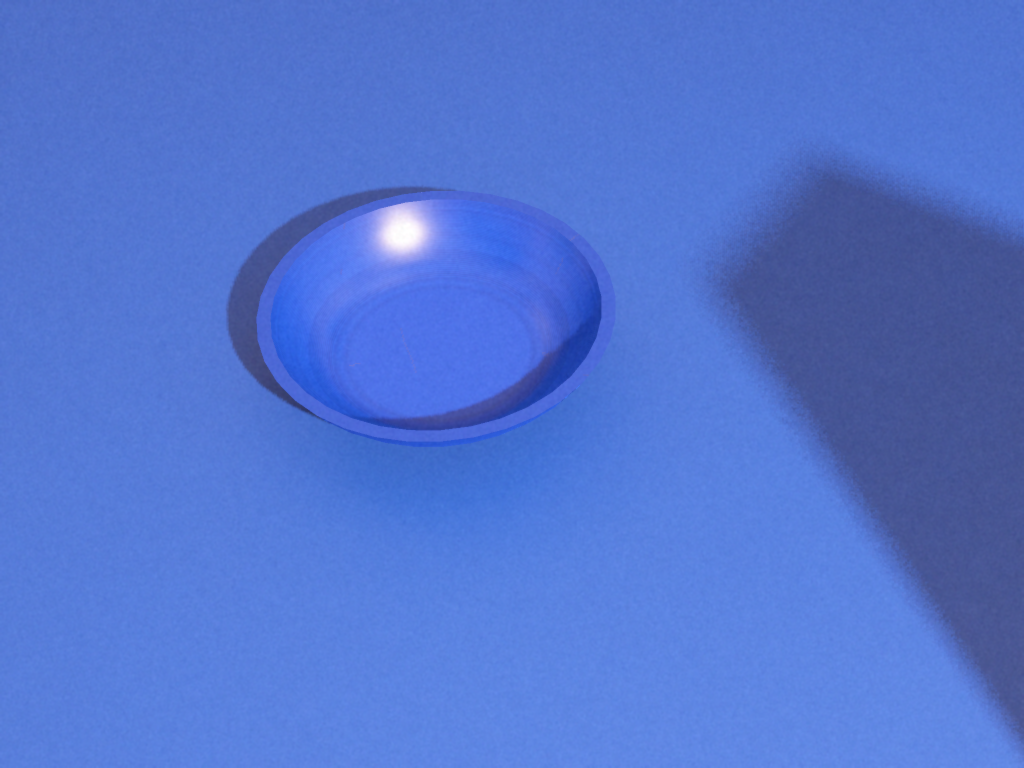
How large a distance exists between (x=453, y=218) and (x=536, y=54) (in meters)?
0.085

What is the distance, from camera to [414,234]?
39.3 cm

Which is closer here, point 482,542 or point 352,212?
point 482,542

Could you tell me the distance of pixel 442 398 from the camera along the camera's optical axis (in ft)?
1.206

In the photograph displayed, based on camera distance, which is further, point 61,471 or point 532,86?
point 532,86

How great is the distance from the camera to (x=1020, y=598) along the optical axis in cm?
33.2

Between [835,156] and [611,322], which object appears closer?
[611,322]

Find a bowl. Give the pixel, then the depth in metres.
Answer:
[436, 317], 0.385 metres

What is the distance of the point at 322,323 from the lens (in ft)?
1.248

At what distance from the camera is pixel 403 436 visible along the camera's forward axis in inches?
13.47

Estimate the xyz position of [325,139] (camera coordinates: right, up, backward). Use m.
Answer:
(-0.047, 0.062, -0.436)

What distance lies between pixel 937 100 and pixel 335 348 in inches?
6.79

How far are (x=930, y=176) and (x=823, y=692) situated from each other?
0.505ft

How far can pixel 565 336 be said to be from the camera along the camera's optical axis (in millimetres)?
374

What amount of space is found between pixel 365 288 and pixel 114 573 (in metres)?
0.088

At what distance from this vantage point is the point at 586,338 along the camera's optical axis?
1.200 feet

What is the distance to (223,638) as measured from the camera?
0.331 m

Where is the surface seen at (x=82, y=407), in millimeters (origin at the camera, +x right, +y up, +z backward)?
(-94, -5, -375)
